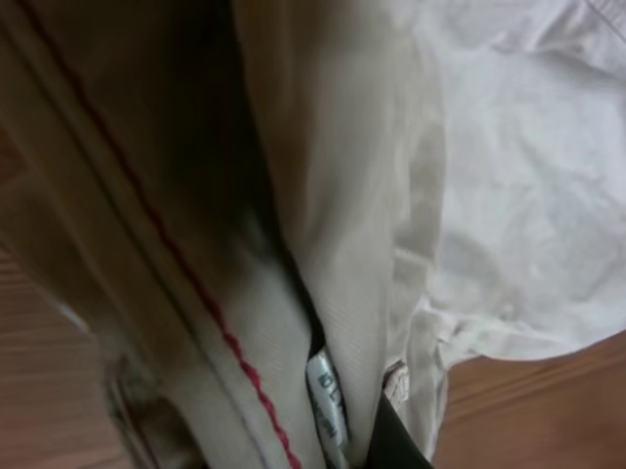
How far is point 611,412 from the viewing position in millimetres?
447

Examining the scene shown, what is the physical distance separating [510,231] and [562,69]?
0.115 metres

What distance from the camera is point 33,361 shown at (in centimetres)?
25.2

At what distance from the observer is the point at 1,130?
0.208 m

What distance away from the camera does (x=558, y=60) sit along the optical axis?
0.274m

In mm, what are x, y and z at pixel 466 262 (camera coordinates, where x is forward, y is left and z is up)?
(304, -112, -20)

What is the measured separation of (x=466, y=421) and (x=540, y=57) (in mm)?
305

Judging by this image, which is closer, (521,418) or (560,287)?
(560,287)

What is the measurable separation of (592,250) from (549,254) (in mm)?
44

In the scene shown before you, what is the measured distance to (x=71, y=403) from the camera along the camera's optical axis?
0.879 feet

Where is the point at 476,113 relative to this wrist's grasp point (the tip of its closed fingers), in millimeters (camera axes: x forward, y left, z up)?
(174, -104, 112)

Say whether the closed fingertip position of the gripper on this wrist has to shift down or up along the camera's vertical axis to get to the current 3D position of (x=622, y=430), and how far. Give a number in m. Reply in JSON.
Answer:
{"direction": "down", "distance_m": 0.191}

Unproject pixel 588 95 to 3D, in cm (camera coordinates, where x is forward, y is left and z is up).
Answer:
(29.0, -19.5, 9.8)

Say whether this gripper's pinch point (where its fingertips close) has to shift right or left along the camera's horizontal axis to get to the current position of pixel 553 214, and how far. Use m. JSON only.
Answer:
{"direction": "right", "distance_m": 0.181}

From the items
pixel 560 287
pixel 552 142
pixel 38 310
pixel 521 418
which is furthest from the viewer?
pixel 521 418

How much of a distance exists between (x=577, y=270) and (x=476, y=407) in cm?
14.9

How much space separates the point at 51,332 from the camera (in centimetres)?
24.9

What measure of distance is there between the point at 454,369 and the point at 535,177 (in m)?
0.167

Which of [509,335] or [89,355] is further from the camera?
[509,335]

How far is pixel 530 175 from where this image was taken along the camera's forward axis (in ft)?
0.976

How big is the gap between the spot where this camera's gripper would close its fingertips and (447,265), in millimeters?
226

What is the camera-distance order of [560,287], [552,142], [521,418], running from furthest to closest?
[521,418] > [560,287] > [552,142]

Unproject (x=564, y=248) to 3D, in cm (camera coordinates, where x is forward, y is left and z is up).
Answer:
(32.8, -20.0, -1.1)

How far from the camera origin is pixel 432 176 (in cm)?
26.6

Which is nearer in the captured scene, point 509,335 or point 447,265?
point 447,265

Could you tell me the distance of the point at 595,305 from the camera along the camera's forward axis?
360 mm

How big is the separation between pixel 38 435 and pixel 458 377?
0.309 m
